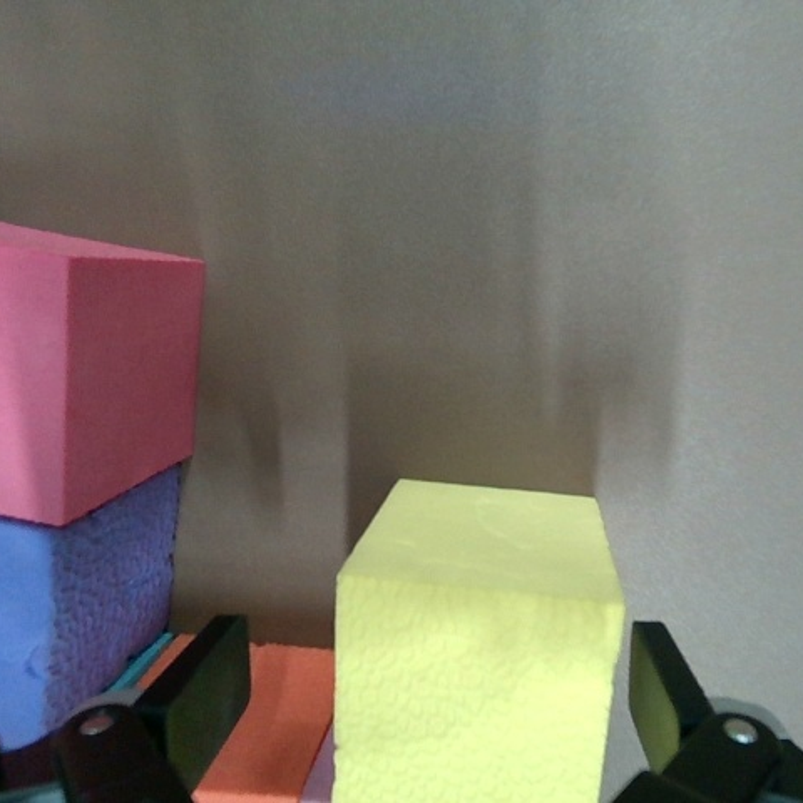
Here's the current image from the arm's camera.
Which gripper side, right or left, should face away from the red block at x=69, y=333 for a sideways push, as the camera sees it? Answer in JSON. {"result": "right"}
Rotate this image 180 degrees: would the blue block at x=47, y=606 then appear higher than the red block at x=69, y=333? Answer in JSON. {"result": "yes"}
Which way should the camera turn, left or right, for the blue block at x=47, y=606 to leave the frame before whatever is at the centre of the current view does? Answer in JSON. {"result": "right"}
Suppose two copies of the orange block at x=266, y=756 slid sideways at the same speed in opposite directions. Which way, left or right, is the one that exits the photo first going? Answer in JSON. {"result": "left"}
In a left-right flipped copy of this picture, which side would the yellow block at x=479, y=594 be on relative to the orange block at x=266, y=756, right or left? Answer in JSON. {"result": "left"}
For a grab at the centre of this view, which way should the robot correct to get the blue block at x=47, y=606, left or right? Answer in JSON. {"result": "left"}
